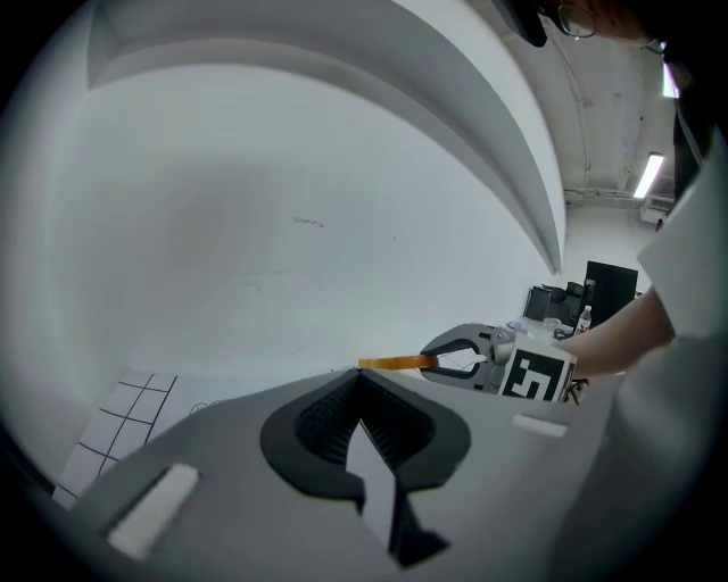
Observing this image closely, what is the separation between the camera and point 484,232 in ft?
1.70

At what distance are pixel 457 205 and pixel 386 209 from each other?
0.26m

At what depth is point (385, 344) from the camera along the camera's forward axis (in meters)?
0.40

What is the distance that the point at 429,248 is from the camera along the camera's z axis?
15.73 inches

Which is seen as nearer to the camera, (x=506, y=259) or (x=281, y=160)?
(x=281, y=160)

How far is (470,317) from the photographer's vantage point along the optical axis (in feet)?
1.93

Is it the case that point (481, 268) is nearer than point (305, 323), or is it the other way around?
point (305, 323)

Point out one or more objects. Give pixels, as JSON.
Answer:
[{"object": "bread", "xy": [391, 364]}]

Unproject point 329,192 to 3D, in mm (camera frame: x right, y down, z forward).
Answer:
(-58, -162, 263)

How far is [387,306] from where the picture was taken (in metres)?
0.38

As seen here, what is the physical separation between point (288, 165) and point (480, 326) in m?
0.37

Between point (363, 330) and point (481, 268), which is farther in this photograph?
point (481, 268)

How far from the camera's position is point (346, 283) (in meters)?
0.32

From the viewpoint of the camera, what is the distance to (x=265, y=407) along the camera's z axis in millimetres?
61

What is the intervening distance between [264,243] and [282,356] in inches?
7.86

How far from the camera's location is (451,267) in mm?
457

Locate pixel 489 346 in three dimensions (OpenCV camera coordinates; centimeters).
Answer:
(16.1, 7.3, 18.5)

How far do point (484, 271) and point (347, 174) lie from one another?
58.1 cm
